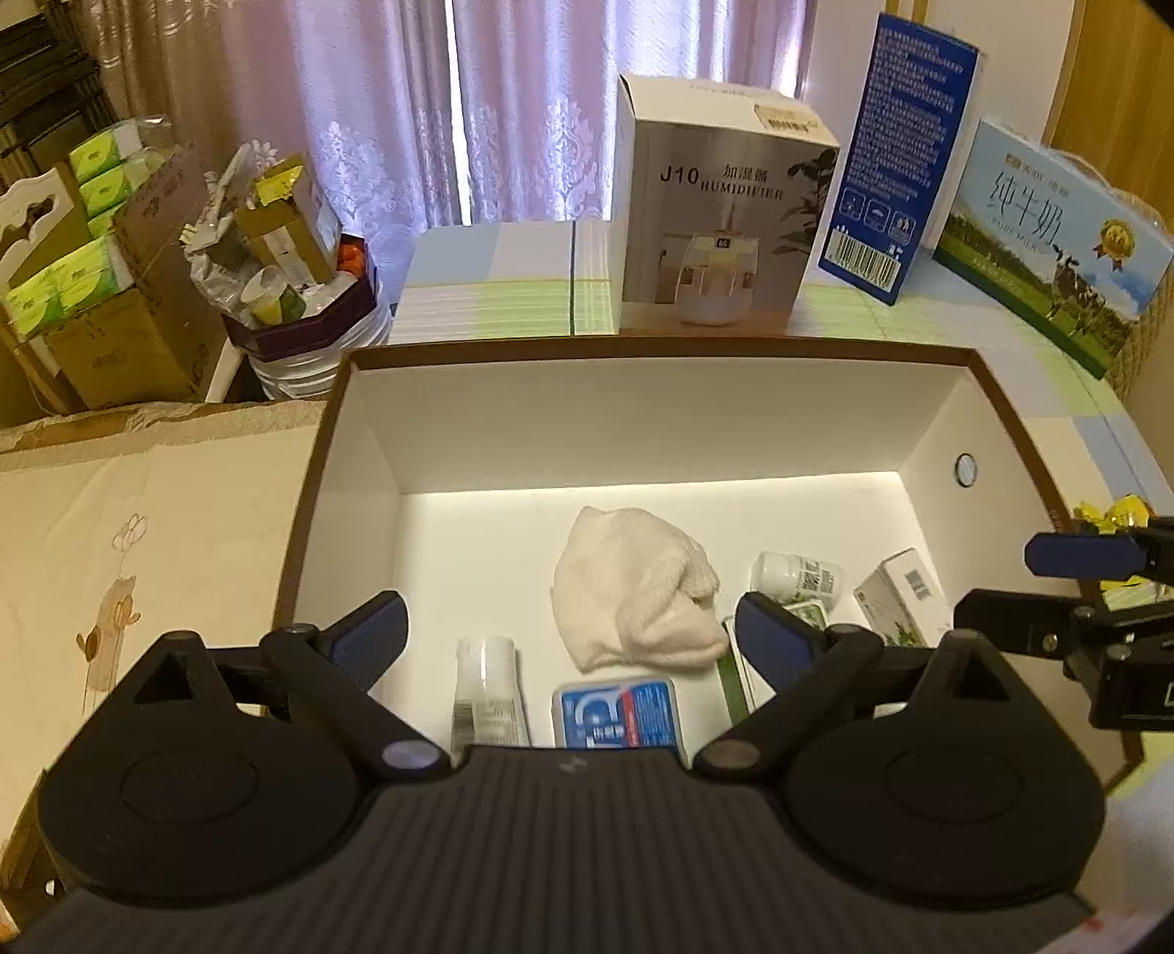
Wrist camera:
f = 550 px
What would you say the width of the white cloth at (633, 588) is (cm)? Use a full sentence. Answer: In reality, the white cloth at (633, 588) is 8.4 cm wide.
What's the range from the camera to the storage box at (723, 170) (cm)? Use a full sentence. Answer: Looking through the camera, the storage box at (723, 170) is about 29.2 cm away.
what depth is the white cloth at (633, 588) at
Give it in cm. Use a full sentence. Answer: Along the camera's viewing axis, the white cloth at (633, 588) is 24.0 cm out.
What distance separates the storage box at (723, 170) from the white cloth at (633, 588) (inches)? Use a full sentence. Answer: The storage box at (723, 170) and the white cloth at (633, 588) sit about 9.8 in from each other.
